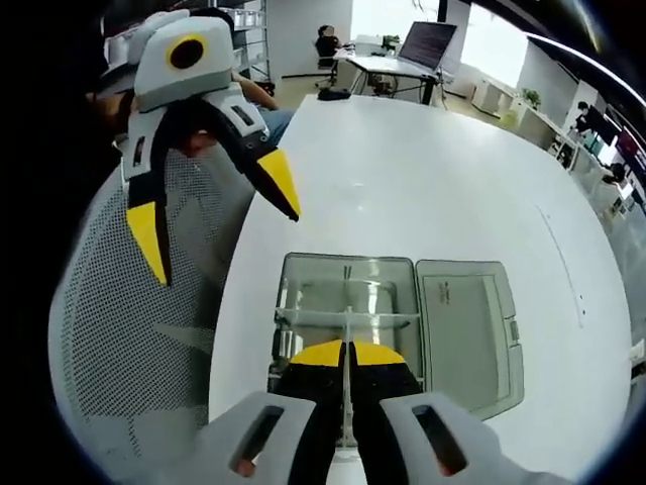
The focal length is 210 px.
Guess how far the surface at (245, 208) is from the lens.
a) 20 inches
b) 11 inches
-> b
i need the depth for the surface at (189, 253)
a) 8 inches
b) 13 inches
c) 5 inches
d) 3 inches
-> a
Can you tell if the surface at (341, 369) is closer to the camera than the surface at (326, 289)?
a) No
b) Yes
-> b
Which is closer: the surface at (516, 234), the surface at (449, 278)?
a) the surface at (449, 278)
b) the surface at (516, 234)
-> a
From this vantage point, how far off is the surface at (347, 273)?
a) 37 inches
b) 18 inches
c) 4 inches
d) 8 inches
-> d
